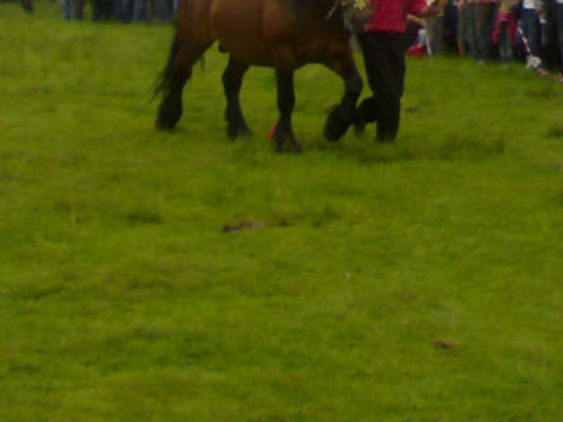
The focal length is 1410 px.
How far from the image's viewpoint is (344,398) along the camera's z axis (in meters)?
5.75

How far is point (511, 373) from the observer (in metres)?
6.05

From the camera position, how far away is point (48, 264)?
322 inches

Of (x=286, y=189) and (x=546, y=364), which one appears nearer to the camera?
(x=546, y=364)

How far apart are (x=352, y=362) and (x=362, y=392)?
0.40 metres

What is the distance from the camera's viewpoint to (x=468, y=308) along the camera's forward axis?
7110mm

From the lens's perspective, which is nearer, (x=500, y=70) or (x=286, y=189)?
(x=286, y=189)

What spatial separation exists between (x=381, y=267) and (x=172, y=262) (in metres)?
1.19

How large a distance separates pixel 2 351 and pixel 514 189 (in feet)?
15.9

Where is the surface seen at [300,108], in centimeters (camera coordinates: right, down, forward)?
(20, -106, 1457)

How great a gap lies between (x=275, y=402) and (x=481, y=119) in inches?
330

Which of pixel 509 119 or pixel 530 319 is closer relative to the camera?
pixel 530 319

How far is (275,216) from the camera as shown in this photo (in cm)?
932

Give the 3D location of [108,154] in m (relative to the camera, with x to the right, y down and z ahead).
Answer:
(-1.45, -0.47, 11.91)

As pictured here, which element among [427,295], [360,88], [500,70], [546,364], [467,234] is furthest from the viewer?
[500,70]

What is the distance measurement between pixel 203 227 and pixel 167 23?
1916 cm

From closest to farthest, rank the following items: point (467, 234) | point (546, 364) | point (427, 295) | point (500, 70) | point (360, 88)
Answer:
1. point (546, 364)
2. point (427, 295)
3. point (467, 234)
4. point (360, 88)
5. point (500, 70)

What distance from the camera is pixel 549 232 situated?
8847 mm

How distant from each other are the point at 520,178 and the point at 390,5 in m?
2.03

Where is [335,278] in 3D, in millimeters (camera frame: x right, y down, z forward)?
(295, 368, 7738)

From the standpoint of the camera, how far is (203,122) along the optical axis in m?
13.8

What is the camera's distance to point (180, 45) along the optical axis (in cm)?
1297

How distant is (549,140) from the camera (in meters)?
12.5
